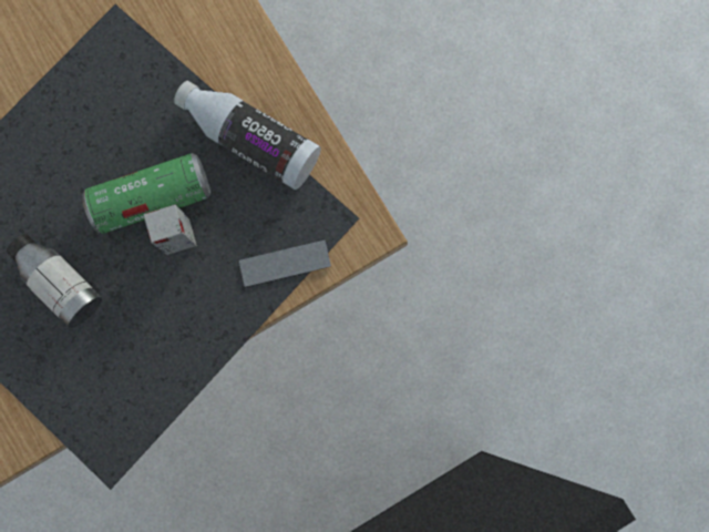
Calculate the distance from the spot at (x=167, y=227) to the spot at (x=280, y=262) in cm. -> 14 cm
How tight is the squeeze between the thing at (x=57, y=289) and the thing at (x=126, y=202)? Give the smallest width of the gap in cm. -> 5 cm
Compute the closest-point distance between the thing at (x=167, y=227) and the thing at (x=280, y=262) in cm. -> 5 cm
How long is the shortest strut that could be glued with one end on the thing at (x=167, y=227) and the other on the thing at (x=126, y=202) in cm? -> 1 cm
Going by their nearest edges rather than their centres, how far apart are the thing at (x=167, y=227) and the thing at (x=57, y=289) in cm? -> 8 cm
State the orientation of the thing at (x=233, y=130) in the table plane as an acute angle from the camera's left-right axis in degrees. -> 32 deg
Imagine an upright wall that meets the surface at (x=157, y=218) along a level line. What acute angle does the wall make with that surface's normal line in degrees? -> 0 deg
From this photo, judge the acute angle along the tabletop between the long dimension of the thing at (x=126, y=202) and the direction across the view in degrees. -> 19 deg
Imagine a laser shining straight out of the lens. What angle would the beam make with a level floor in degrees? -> 81 deg
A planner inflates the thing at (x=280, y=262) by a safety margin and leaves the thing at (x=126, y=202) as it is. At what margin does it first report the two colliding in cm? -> 8 cm
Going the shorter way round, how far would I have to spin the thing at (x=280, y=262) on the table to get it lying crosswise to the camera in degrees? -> 13 deg
